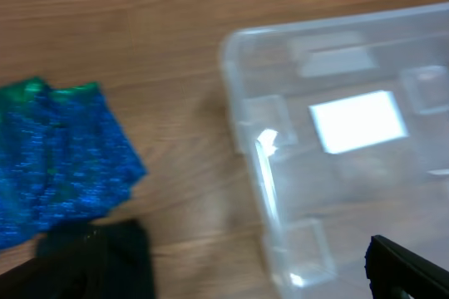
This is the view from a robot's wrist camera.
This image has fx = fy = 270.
Q: Quick one: depth of the blue-green cloth at (42, 158)?
A: 316 mm
Q: The blue-green cloth at (42, 158), left of the hand or right of it?
A: left
